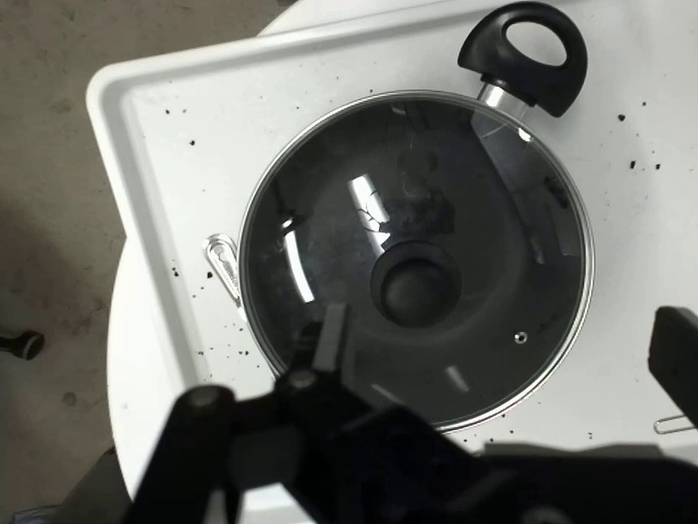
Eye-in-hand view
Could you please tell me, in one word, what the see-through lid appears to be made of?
Glass

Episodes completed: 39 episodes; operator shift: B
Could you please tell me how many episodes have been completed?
39 episodes

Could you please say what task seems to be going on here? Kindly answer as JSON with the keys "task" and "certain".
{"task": "possibly handling a lidded pot or pan with a gripper", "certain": false}

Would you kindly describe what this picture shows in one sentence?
A pot or pan with a clear lid and a black handle sits on a white surface with a raised rim, scattered with small dark specks, while dark gripper parts show in the foreground.

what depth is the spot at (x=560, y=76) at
333 mm.

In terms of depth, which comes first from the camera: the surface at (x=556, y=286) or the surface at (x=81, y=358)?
The surface at (x=556, y=286).

